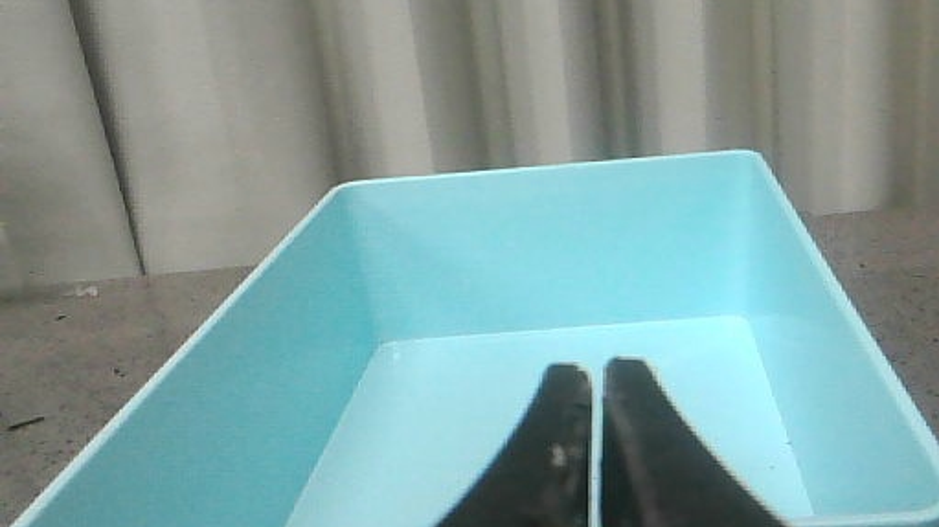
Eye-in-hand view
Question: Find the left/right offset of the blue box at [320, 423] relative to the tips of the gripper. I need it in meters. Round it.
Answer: Left 0.12m.

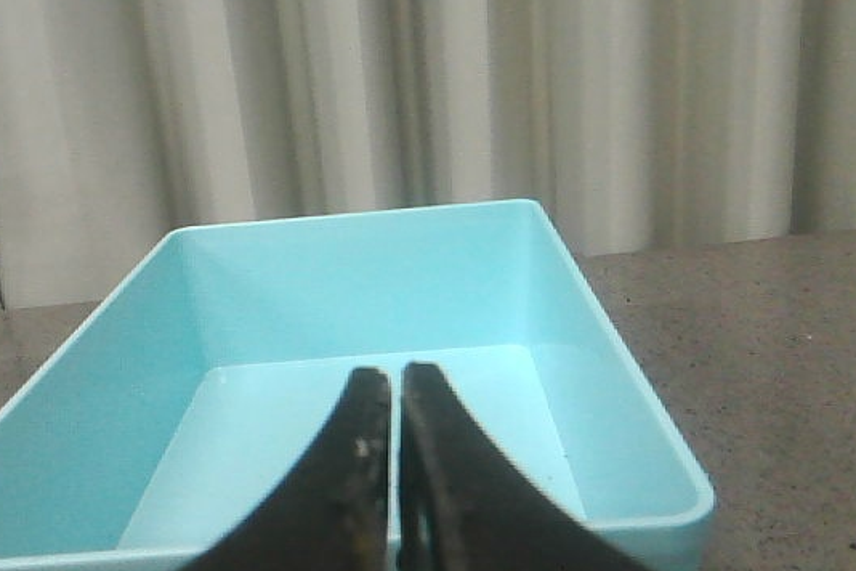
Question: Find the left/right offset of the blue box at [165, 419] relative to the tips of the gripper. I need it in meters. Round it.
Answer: Left 0.12m.

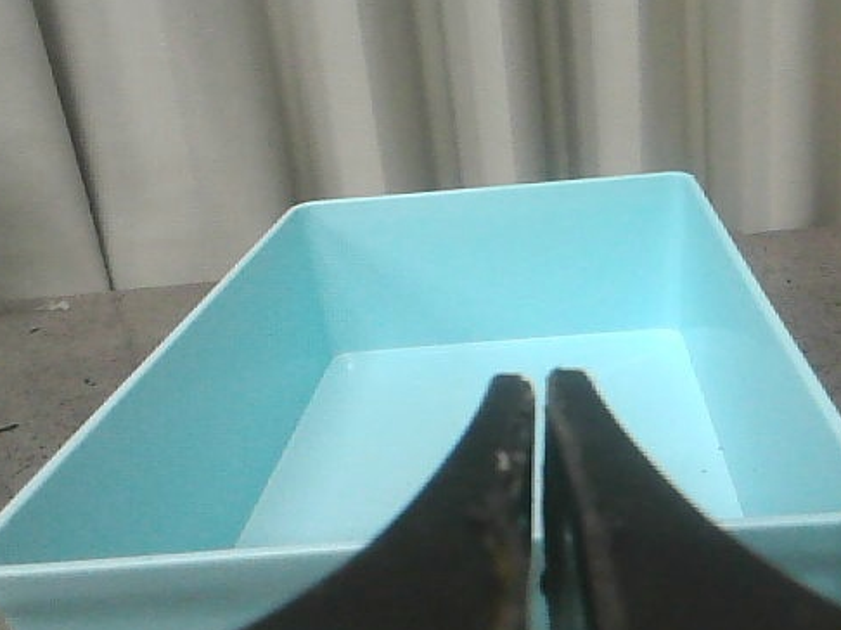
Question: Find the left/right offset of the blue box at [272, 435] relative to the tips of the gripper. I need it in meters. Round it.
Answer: Left 0.12m.

